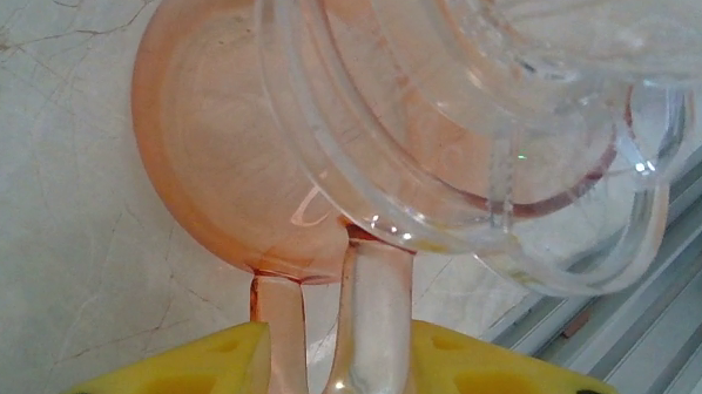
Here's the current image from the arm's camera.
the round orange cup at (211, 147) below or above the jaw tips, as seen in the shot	above
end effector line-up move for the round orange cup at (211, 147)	3.5 cm to the left, 1.9 cm up
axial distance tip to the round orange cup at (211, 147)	5.7 cm
